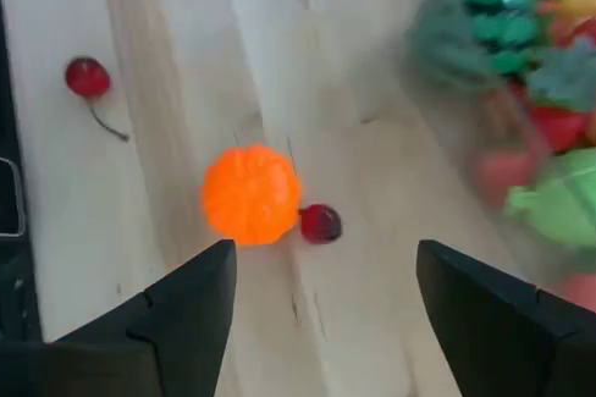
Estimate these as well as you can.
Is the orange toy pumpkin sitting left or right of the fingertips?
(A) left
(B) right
(A)
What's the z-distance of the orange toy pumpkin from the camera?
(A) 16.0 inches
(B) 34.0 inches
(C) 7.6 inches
(C)
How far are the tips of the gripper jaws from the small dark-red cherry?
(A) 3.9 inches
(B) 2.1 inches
(A)
